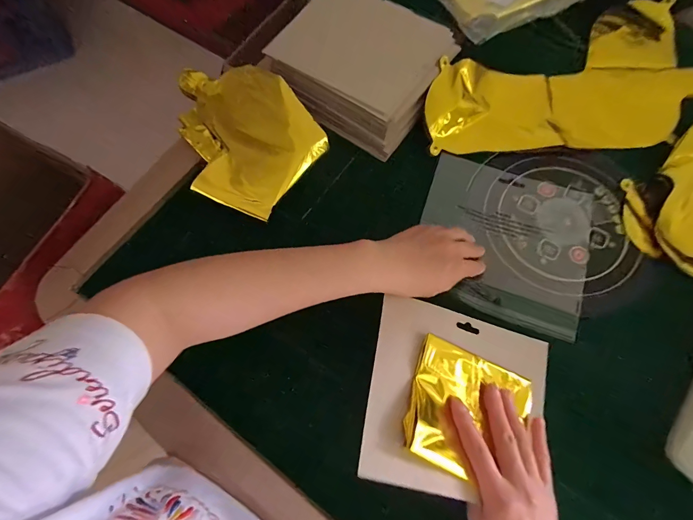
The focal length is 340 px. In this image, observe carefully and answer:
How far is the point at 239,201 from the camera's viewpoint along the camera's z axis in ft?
1.31

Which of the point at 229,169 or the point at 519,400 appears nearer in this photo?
the point at 519,400

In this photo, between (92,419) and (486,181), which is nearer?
(92,419)

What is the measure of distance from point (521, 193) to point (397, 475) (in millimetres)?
361

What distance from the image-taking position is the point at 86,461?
0.20 metres

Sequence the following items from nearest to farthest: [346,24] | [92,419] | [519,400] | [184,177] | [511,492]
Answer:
[92,419]
[511,492]
[519,400]
[184,177]
[346,24]

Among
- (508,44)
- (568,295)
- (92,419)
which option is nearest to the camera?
(92,419)

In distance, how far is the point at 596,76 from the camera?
50.4 cm

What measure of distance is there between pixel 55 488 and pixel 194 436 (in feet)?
0.54

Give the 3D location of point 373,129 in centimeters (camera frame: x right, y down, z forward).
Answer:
(3.5, -16.7, 43.5)

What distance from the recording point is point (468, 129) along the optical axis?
1.519 ft

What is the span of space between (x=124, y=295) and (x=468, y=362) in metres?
0.31

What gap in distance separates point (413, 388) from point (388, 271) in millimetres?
111

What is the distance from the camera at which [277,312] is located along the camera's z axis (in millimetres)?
325

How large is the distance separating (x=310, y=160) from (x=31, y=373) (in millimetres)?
340

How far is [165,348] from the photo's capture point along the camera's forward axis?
0.28m

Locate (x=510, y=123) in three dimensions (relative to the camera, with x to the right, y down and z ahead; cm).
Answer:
(22.6, -18.8, 46.8)

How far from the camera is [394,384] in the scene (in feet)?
1.01

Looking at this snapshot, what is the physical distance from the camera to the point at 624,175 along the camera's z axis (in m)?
0.44

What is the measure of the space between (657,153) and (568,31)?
0.726 feet

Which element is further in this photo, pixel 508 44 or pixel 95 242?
pixel 508 44

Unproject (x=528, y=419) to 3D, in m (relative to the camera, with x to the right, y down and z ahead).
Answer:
(0.181, 0.159, 0.338)

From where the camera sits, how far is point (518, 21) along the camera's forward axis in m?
0.51
